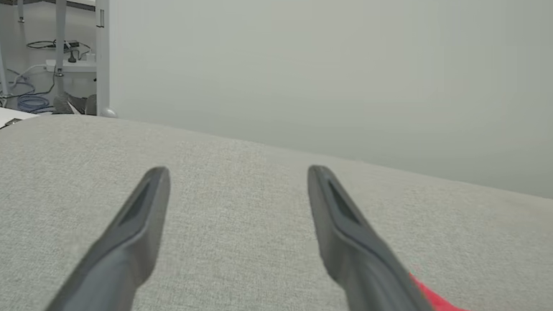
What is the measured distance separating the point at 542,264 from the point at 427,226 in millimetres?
119

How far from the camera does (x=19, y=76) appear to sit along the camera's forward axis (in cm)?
140.5

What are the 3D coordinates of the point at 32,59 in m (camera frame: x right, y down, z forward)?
(-1.247, -0.496, 1.630)

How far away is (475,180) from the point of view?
0.800 m

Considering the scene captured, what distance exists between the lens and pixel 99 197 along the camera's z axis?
0.321 metres

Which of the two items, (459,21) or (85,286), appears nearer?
(85,286)

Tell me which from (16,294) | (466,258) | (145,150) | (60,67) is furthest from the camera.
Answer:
(60,67)

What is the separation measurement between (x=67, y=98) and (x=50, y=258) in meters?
0.775

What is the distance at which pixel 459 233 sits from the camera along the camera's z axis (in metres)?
0.411

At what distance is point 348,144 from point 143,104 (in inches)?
17.93

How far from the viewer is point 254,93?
727 mm

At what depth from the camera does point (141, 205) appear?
8.6 cm

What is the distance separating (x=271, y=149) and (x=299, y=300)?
0.854 feet

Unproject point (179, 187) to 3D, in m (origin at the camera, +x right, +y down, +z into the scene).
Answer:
(-0.102, 0.033, 0.363)

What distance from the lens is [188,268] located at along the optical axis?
27.5 centimetres

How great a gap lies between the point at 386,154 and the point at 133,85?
563 mm

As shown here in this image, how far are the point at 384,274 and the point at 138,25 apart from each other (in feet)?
2.367

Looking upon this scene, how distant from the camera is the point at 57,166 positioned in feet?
1.154

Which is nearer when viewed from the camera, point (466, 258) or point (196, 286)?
point (196, 286)

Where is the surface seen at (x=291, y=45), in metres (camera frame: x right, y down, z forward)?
(0.028, -0.210, 0.678)

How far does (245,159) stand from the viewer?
1.494ft

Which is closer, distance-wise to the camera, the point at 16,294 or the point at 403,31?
the point at 16,294

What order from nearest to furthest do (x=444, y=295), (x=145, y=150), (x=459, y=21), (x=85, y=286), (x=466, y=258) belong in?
(x=85, y=286)
(x=444, y=295)
(x=466, y=258)
(x=145, y=150)
(x=459, y=21)
